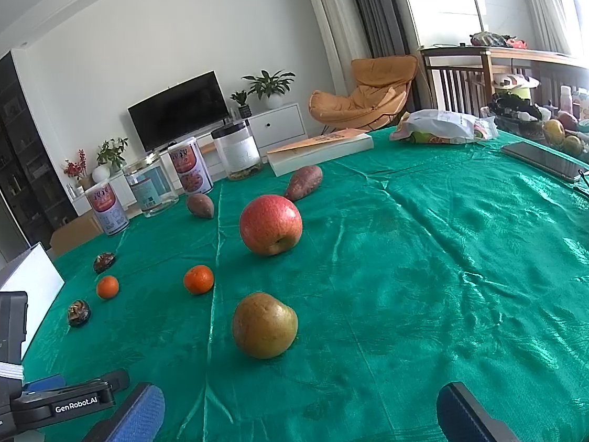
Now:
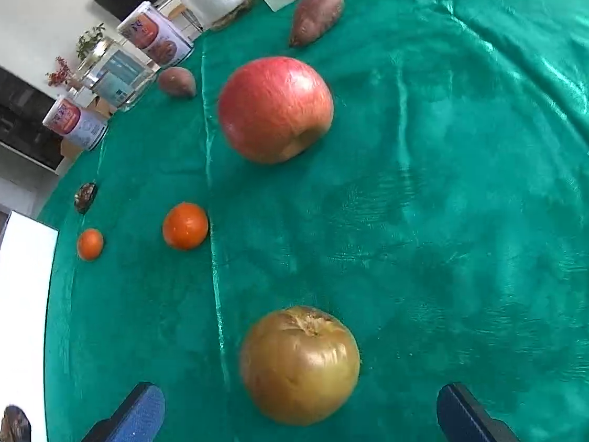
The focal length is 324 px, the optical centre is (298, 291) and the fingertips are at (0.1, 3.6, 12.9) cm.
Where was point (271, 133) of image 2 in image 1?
[267, 233]
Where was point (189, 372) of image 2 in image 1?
[179, 356]
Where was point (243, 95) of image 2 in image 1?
[255, 211]
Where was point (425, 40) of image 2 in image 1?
[363, 203]
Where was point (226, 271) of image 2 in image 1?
[221, 305]
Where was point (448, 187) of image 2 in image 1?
[355, 268]
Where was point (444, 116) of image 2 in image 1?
[361, 239]
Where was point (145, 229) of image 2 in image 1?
[160, 285]
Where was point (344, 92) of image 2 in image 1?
[309, 228]
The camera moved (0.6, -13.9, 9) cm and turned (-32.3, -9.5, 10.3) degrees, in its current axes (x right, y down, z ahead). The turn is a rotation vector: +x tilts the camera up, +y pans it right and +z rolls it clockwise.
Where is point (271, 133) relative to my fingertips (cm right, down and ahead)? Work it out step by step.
In image 1: (267, 233)
Lens distortion: too large to triangulate
Depth ≈ 15.8 cm
Right of the camera ≈ -1.5 cm
Down from the camera ≈ -8.4 cm
Offset = (right, down, depth) − fingertips = (-1.5, -8.4, 15.8) − (0.1, 3.6, 12.9) = (-1.6, -12.0, 2.9) cm
Would closing now pinch that exact spot? no
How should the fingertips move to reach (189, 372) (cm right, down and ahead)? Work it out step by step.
In image 1: (179, 356)
Lens distortion: small
Corrected for the turn = (179, 356) rotated by (32.3, 9.5, -10.3) degrees = (232, 185)
Disparity in y = 185 − 372 = -187 px
Pixels from centre = 185 − 291 = -106 px
Depth = (focal length × move down − pixels from centre × move ahead) / disparity = (324 × (-13.9) − (-106) × 9) / (-187) = (-4503.6 − (-954)) / (-187) = -3549.6 / (-187) = 19.0 cm
Right of the camera ≈ -6.8 cm
Down from the camera ≈ 5.1 cm
Offset = (right, down, depth) − fingertips = (-6.8, 5.1, 19.0) − (0.1, 3.6, 12.9) = (-6.9, 1.5, 6.1) cm
Would closing now pinch that exact spot? no
